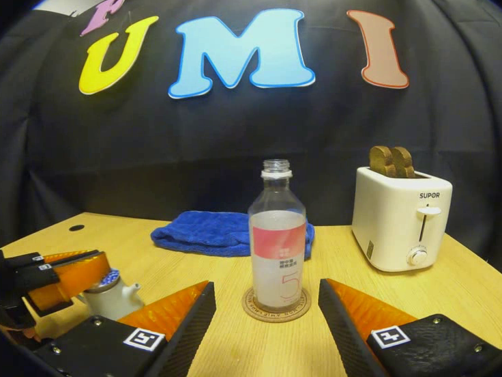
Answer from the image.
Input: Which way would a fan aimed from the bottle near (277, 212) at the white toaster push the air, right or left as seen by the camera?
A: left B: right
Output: B: right
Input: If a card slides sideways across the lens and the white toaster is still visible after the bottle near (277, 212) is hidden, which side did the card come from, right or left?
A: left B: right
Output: A: left
